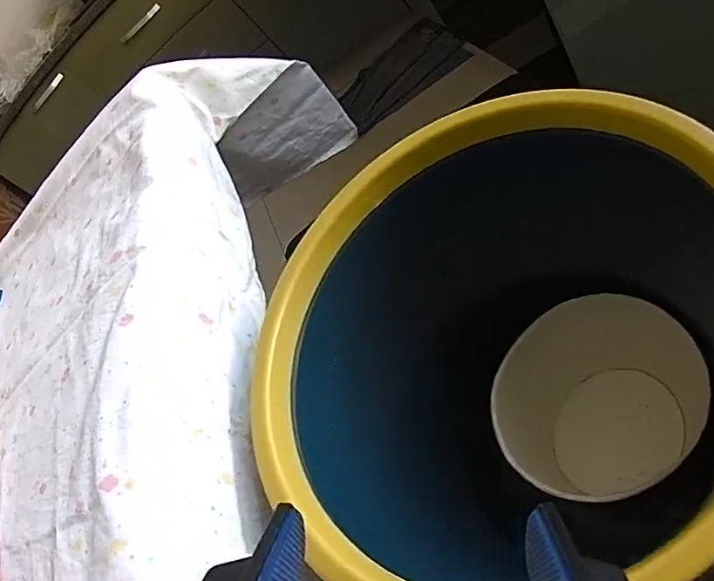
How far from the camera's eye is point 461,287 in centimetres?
31.2

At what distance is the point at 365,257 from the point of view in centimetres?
28.1

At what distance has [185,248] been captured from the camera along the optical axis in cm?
30.1

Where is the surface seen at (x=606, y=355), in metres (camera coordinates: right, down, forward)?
(0.171, 0.041, 0.339)

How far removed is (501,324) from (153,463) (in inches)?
8.84

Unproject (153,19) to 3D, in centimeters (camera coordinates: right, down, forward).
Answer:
(-59.3, -80.0, 133.6)

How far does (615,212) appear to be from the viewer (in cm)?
24.7

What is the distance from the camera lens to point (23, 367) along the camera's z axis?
1.089 feet

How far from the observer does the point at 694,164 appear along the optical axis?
0.179 meters

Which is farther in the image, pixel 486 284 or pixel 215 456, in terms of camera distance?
pixel 486 284

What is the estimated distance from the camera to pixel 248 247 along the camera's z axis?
367 millimetres

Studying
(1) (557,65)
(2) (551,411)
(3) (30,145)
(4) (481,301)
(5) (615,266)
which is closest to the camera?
(5) (615,266)

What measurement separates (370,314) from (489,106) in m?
0.125

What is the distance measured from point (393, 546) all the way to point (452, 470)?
0.355ft

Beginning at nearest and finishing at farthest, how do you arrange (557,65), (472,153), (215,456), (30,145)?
(215,456) < (472,153) < (557,65) < (30,145)

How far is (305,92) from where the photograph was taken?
532mm

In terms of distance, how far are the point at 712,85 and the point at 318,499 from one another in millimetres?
625

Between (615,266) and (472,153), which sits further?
(615,266)

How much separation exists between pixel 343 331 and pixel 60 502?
6.83 inches

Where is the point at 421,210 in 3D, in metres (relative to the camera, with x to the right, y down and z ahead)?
(0.033, -0.042, 0.280)

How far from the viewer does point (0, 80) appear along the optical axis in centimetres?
144.7

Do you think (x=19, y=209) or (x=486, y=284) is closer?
(x=486, y=284)

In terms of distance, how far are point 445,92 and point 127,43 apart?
36.29 inches
